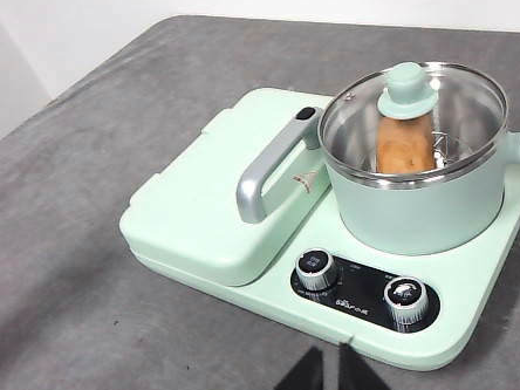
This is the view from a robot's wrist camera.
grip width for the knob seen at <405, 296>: 3.3 centimetres
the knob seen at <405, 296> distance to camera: 40.7 centimetres
